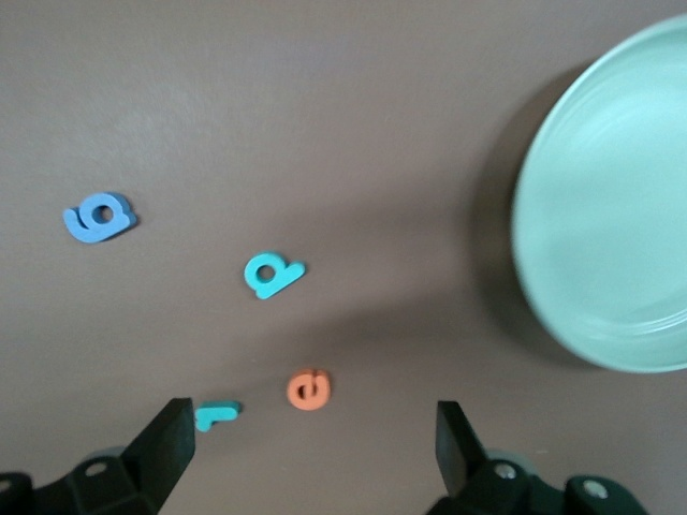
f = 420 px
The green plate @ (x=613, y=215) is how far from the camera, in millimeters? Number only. 252
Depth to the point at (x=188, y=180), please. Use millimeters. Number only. 237
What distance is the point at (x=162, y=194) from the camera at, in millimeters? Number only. 237
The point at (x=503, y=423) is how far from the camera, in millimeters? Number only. 283
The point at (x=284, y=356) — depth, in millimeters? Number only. 262
